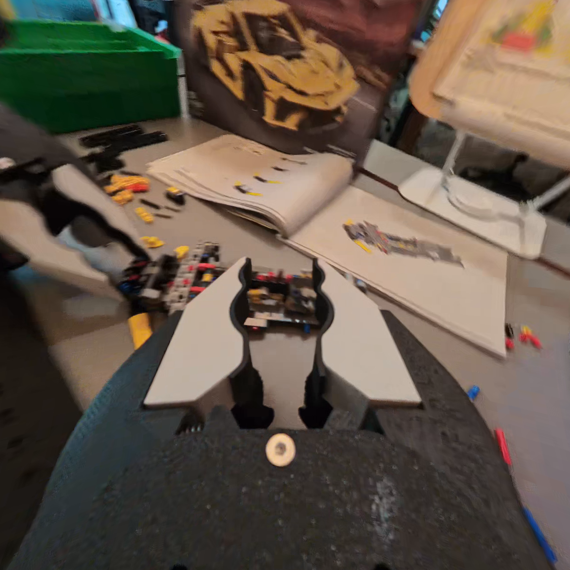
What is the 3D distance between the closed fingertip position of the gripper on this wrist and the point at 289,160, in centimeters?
33.7

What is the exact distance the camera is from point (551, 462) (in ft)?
0.60

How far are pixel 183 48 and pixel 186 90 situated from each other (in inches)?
2.41

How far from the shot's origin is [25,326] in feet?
0.62

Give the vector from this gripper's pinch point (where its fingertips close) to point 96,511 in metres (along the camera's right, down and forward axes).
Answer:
(-0.032, 0.055, -0.111)

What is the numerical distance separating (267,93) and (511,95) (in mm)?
337

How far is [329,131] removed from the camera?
15.69 inches

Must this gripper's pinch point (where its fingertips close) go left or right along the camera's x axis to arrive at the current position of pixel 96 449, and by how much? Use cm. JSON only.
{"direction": "left", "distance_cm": 4.1}

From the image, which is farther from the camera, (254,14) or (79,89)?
(79,89)

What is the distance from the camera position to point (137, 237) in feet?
0.72

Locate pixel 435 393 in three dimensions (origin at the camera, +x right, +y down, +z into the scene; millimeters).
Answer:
(40, 29, 64)

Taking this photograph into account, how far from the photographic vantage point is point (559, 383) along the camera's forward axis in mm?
227

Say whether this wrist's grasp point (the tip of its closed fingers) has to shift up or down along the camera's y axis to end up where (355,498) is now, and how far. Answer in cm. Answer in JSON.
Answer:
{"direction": "down", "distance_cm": 5.4}

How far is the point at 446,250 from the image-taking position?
33.1 cm

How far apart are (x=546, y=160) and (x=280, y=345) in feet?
1.23

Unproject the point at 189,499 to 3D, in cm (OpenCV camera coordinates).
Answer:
(-1.7, 3.9, 4.3)

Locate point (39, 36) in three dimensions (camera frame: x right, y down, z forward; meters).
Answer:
(-0.450, -0.455, 0.439)

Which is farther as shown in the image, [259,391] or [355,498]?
[259,391]

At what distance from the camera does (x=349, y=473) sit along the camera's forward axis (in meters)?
0.05

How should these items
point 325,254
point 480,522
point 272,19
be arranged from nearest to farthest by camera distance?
point 480,522 → point 325,254 → point 272,19

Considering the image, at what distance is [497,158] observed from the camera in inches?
96.80

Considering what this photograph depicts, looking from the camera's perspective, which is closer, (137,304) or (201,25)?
(137,304)

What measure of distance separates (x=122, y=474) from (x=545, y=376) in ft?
1.11

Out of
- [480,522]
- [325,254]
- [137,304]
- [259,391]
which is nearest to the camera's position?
[480,522]

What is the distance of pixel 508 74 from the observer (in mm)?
277

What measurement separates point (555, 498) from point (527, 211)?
1.308ft
